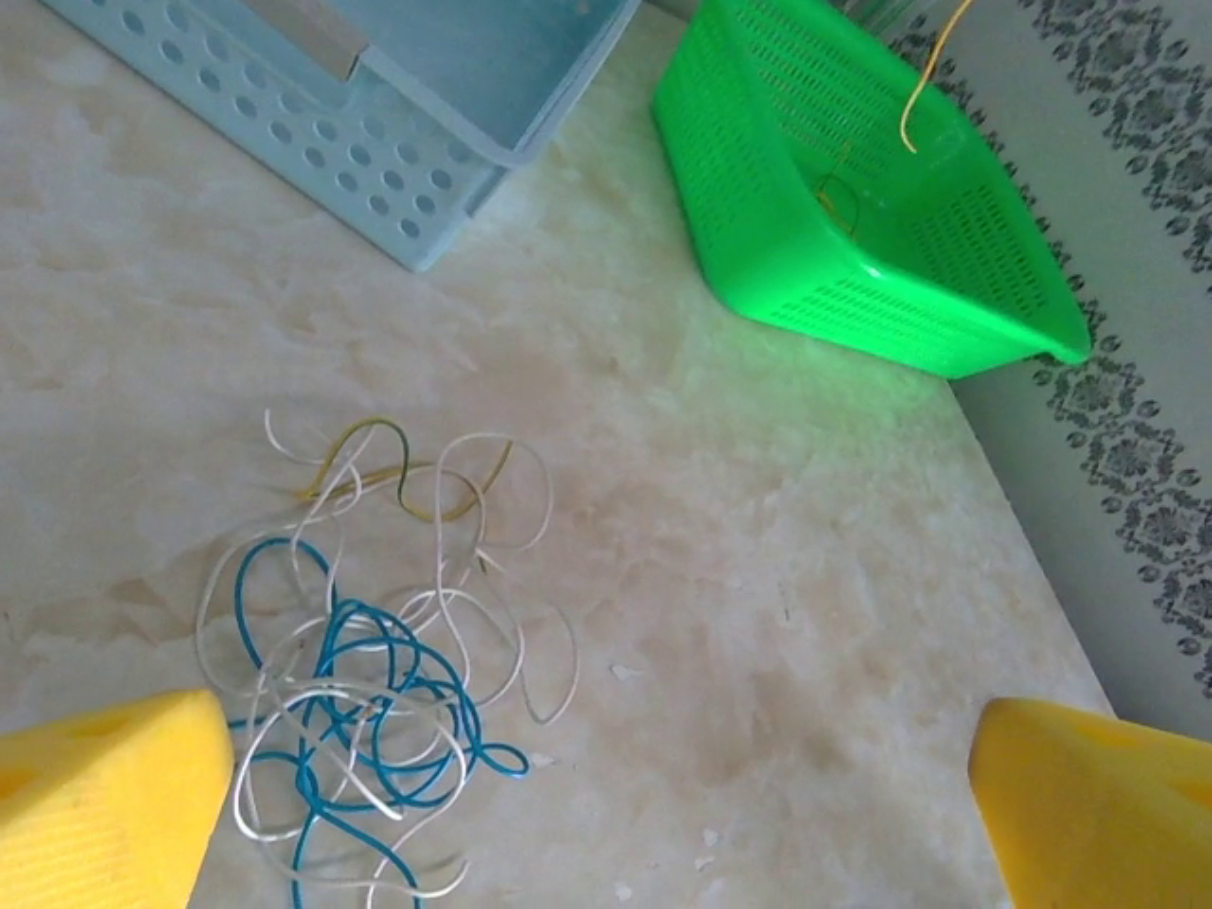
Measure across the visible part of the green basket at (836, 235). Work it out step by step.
Physical span ≈ 32.8 cm
Opposite edges: (671, 65), (1025, 356)
Apparent span = sqrt((1025 - 671)^2 + (356 - 65)^2) = 458 px
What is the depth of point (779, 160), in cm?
37.5
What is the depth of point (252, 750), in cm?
21.2
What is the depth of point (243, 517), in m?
0.240
